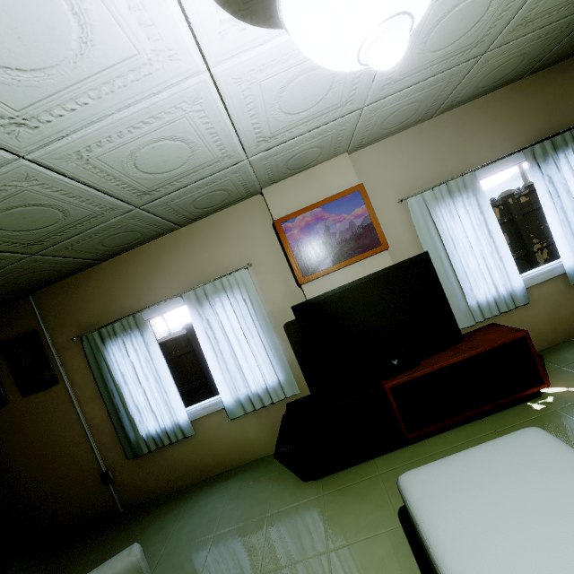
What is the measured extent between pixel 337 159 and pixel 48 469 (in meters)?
4.96

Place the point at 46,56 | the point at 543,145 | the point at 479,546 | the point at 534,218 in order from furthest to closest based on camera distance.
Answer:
the point at 534,218 > the point at 543,145 > the point at 479,546 > the point at 46,56

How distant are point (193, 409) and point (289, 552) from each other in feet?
5.95

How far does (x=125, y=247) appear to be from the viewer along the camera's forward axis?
10.4 feet

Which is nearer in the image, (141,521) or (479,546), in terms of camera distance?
(479,546)

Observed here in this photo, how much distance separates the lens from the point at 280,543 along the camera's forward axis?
2.12 metres

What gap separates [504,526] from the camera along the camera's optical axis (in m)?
1.27

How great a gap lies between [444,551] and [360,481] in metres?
1.19

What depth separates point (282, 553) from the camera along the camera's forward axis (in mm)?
2025

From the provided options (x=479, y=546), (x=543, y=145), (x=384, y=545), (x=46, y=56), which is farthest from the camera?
(x=543, y=145)

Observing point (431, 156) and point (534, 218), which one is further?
point (534, 218)

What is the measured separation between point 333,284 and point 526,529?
7.35 ft

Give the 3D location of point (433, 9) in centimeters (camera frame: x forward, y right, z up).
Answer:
(154, 79, 149)

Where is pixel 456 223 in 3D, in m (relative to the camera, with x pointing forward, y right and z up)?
(3.10, 1.84, 0.68)

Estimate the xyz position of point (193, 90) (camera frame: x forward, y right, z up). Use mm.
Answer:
(1415, -462, 971)

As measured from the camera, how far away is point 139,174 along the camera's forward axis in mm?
1928

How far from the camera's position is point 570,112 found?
307 centimetres

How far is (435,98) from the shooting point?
2658mm

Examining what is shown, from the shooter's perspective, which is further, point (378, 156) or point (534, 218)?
point (534, 218)

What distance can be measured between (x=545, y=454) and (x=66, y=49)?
2796 millimetres

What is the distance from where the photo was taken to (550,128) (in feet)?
10.1

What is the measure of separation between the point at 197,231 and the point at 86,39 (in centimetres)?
232

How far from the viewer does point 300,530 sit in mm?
2148
